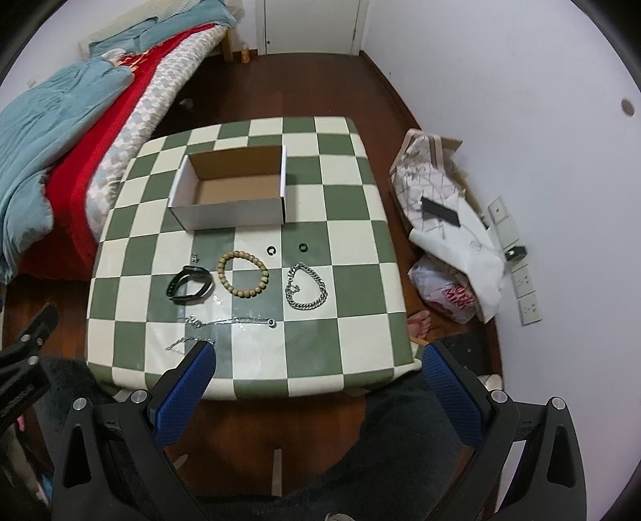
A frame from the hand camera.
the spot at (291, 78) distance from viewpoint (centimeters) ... 133.1
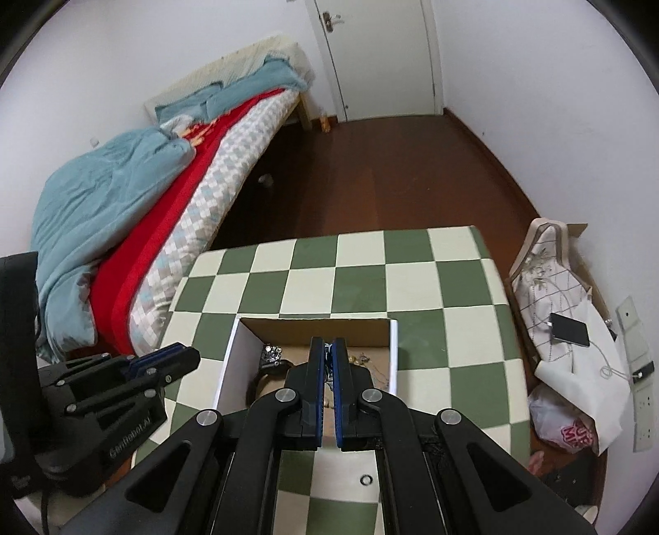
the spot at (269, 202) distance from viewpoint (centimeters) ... 132.0
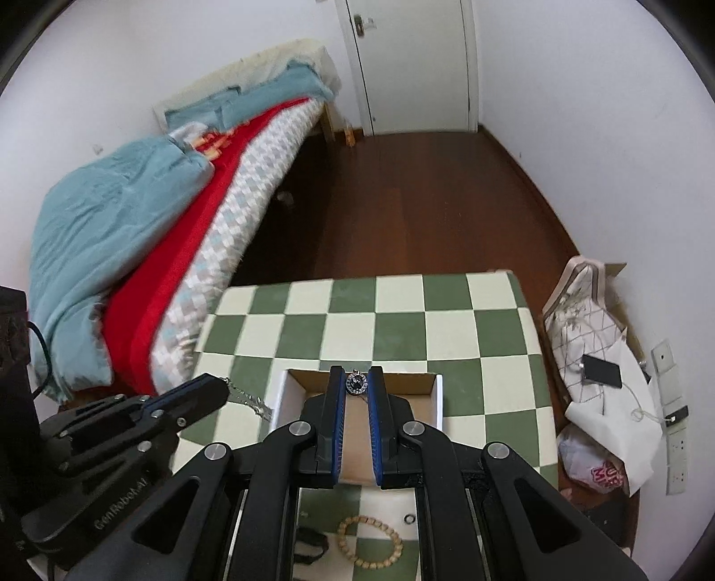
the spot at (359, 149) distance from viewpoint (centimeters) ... 173.4
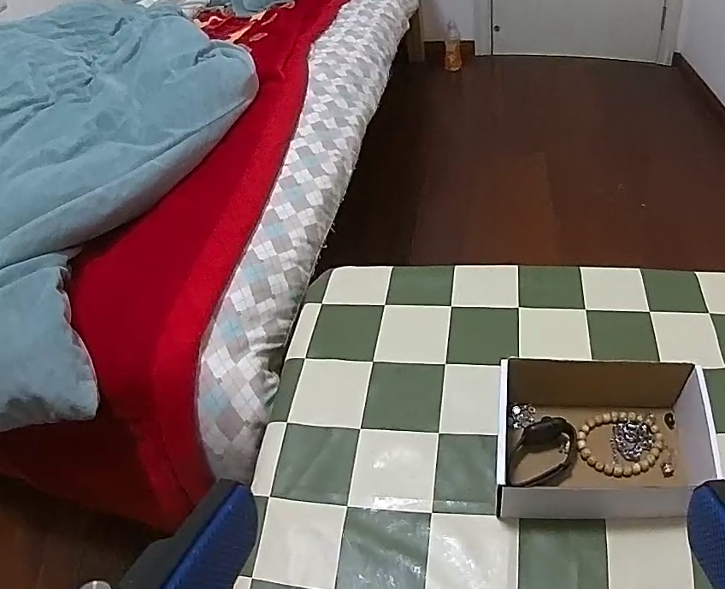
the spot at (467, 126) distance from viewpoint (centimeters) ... 170.3
